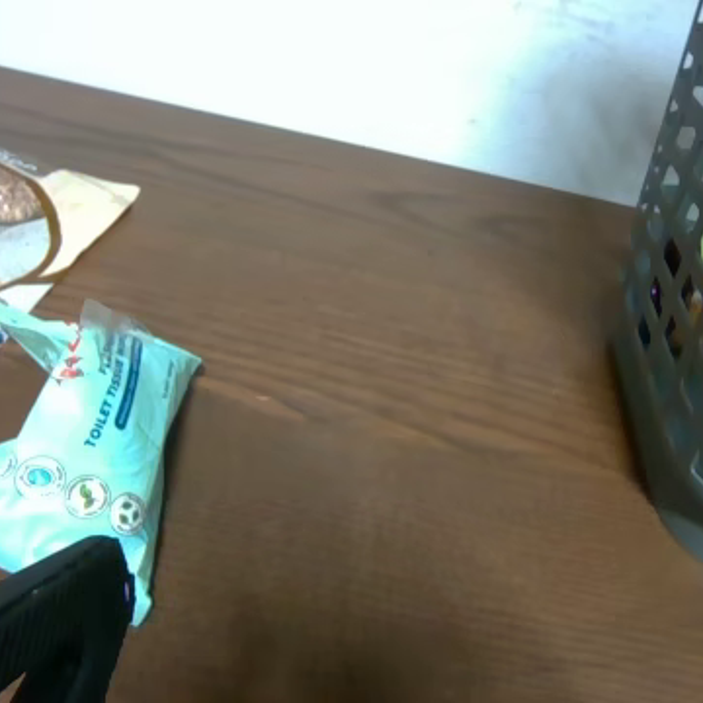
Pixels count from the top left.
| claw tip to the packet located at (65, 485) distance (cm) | 16 |
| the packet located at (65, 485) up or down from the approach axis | down |
